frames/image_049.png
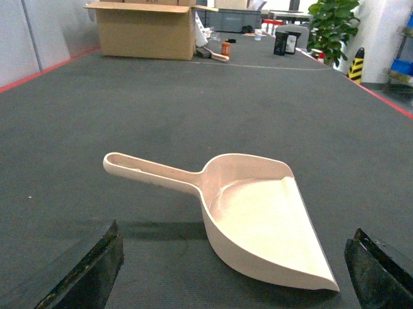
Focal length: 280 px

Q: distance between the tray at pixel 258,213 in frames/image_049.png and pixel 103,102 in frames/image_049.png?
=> roughly 631 millimeters
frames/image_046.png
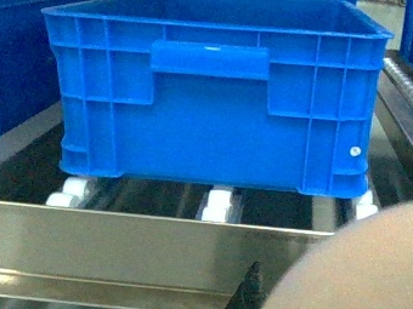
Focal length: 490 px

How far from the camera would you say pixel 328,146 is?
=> I'd estimate 451 millimeters.
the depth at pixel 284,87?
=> Maybe 433 millimeters.
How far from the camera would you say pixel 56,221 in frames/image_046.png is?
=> 425 millimeters or so.
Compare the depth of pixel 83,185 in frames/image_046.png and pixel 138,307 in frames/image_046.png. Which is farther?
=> Pixel 83,185 in frames/image_046.png, it's more distant.
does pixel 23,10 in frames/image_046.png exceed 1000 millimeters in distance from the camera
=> no
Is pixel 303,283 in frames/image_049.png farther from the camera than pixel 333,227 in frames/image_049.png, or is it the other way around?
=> The farther one is pixel 333,227 in frames/image_049.png.
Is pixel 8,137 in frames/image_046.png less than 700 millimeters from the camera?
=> yes
